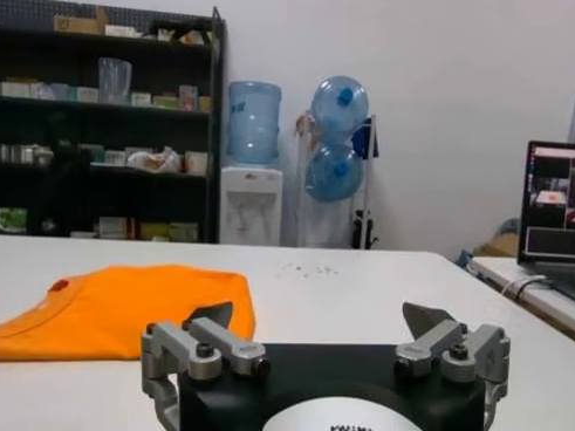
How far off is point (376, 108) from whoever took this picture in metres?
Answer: In this image, the depth of point (376, 108) is roughly 2.19 m.
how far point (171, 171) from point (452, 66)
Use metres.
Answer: Point (452, 66) lies at a distance from point (171, 171) of about 1.65 m.
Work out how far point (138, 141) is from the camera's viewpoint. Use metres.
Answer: The depth of point (138, 141) is 2.11 m.
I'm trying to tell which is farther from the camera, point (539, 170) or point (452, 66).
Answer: For point (539, 170) versus point (452, 66), the deeper object is point (452, 66).
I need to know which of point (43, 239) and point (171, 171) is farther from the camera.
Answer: Depth comparison of point (43, 239) and point (171, 171): the farther is point (171, 171).
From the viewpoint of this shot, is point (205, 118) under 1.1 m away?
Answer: No.
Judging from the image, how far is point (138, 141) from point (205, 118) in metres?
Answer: Measured point to point, point (138, 141) and point (205, 118) are 0.38 m apart.
